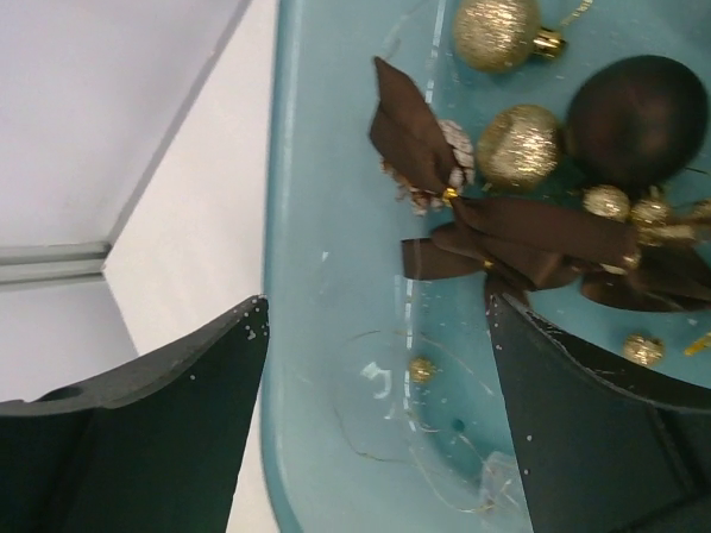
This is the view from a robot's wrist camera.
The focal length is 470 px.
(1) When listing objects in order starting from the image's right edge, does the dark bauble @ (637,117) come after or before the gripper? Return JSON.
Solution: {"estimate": "before"}
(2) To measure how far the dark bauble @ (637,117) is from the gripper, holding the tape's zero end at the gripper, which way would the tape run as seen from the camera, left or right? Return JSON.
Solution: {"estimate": "right"}
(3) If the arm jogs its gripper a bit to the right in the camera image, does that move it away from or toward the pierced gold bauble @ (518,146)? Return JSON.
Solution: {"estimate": "toward"}
